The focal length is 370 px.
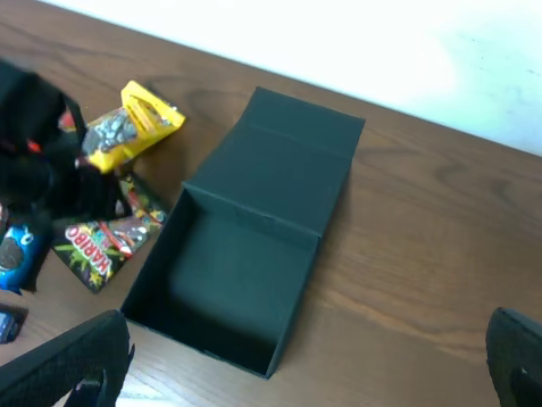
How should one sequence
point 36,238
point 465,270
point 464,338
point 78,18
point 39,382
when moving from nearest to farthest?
point 39,382, point 464,338, point 465,270, point 36,238, point 78,18

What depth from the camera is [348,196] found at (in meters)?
0.575

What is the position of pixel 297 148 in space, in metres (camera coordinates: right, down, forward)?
(0.044, -0.089, 0.595)

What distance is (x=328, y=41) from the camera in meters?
0.578

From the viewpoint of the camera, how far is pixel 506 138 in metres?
0.588

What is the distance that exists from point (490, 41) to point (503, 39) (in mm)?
16

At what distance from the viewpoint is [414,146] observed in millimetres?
600

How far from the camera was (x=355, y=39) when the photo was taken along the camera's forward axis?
553 millimetres

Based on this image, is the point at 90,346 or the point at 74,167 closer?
the point at 90,346

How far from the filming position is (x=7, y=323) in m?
0.523

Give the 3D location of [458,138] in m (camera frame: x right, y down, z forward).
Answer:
(0.320, -0.111, 0.600)

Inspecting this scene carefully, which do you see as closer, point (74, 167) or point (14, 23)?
point (74, 167)

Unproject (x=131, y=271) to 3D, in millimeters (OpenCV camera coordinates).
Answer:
(-202, 99, 557)

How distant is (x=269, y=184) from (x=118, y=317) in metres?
0.435

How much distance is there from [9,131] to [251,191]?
0.270 metres

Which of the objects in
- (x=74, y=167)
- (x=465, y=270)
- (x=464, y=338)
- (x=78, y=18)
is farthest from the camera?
(x=78, y=18)

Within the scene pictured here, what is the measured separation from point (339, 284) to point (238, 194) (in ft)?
0.633

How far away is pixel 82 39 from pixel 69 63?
0.193 feet

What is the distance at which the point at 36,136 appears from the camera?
1.188ft

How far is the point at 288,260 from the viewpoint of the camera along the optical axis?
0.544m

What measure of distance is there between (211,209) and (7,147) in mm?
259

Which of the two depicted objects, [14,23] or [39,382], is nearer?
[39,382]

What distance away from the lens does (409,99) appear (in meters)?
0.607
